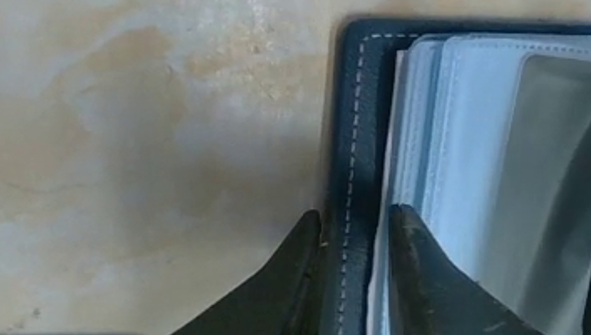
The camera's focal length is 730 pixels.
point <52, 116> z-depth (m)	0.13
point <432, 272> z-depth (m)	0.11
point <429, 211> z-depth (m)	0.16
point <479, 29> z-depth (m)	0.16
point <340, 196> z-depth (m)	0.15
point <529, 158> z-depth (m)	0.17
